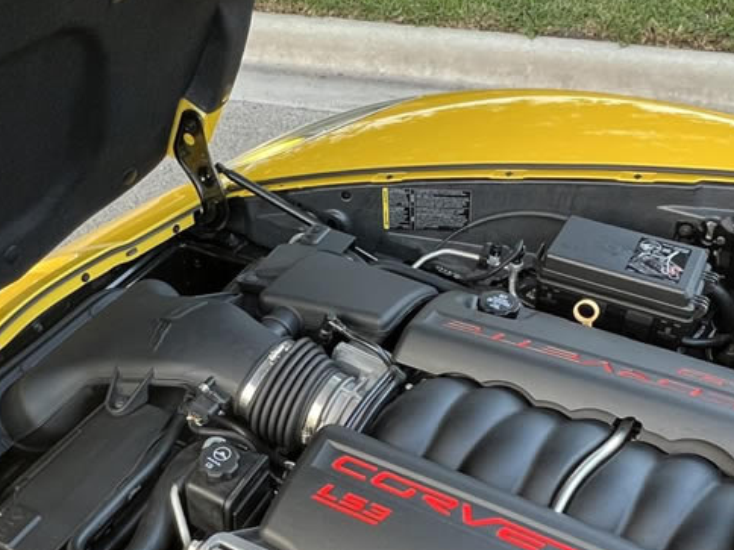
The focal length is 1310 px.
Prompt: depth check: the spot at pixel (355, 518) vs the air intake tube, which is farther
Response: The air intake tube lies farther out.

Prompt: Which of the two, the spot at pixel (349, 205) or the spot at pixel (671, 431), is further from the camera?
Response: The spot at pixel (349, 205) lies farther out.

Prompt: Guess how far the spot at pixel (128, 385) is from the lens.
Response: About 4.8 ft from the camera.

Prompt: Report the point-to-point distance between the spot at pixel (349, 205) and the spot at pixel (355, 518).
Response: Approximately 2.2 ft.

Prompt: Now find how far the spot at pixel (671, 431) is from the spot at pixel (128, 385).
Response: Looks like 1.9 ft.

